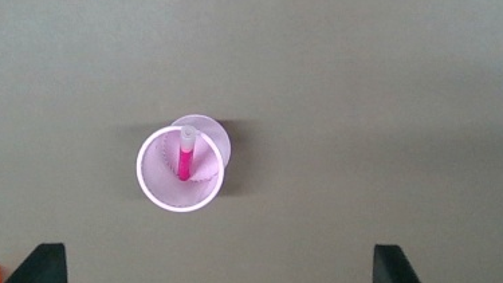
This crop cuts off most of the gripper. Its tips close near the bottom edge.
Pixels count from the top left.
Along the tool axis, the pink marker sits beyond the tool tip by 378 mm.
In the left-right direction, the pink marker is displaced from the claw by 58 mm to the left.
